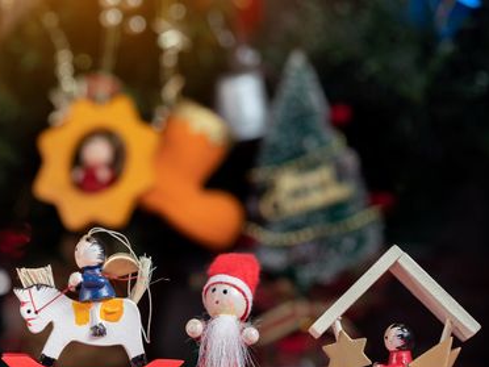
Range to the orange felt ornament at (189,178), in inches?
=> 33 inches from the camera.
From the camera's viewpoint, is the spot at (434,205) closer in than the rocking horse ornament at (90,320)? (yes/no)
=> No
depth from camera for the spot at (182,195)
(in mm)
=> Looks like 827 millimeters.
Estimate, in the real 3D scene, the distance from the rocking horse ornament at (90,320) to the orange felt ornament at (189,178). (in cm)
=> Somewhere around 27 centimeters.
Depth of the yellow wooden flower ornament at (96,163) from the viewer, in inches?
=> That's 31 inches.
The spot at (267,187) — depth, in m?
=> It's 0.82 meters away.
